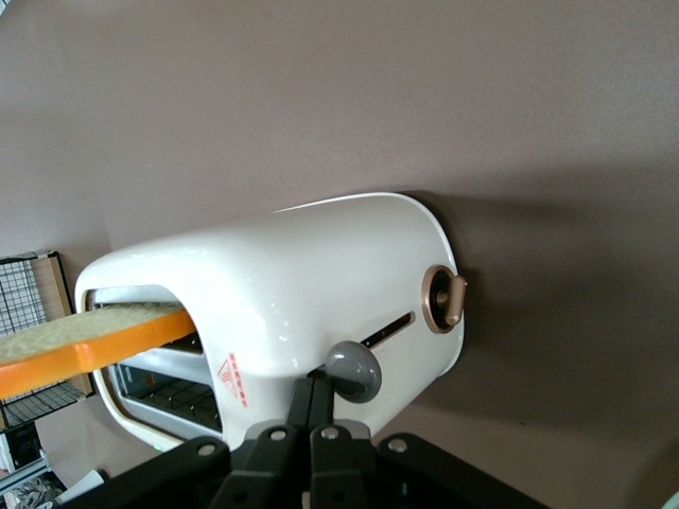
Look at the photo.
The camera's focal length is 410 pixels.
Estimate the distance from the camera to the toaster button near (354, 370). I need it in inches.
Answer: 6.0
Between the point at (243, 432) and the point at (173, 407), what's closest to the camera?
Answer: point at (243, 432)
distance camera the point at (490, 295)
I need it in inches.
Answer: 10.3
